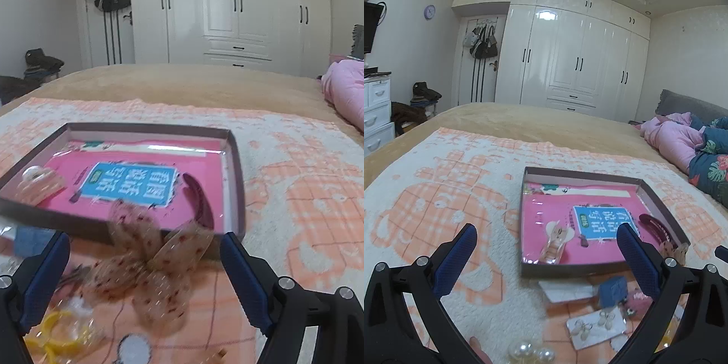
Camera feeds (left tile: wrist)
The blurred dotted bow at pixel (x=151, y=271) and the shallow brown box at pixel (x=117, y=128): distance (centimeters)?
28.8
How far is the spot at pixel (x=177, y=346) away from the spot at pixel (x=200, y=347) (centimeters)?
1.7
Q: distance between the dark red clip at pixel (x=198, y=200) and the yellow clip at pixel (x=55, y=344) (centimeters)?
19.4
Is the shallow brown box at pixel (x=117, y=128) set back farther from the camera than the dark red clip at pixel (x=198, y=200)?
Yes
